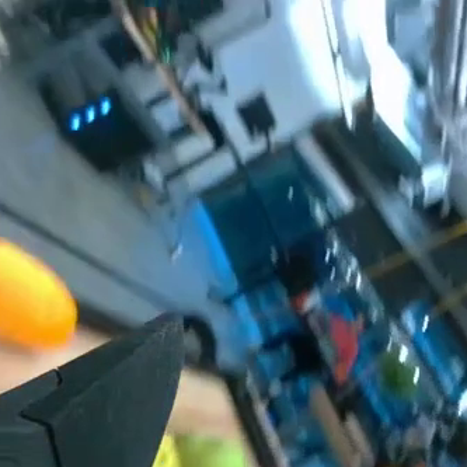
The left-right offset of the green apple at (213,457) with respect to the end effector is 9.9cm left.
In the gripper's forward direction, the gap from the tips to the green apple at (213,457) measures 29.0cm.
